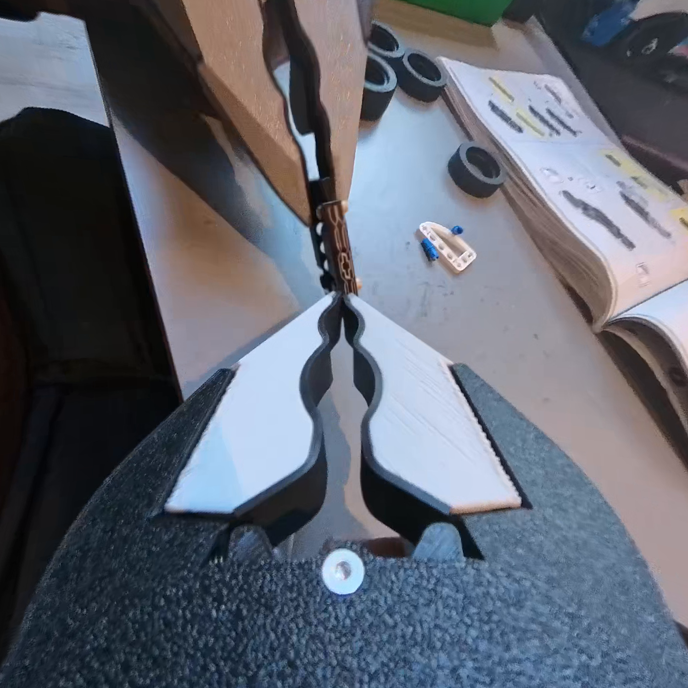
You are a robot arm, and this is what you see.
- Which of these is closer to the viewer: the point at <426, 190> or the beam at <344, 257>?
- The nearer one is the beam at <344, 257>.
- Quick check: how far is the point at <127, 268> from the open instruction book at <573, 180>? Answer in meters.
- Close to 0.340 m.
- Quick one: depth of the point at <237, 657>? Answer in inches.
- Approximately 1.8 in.
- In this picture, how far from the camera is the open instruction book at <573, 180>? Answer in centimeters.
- The open instruction book at <573, 180> sits about 28.5 cm away.
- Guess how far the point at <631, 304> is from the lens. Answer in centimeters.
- Roughly 26.0 cm.
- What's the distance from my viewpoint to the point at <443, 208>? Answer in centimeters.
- 25.4 cm from the camera.
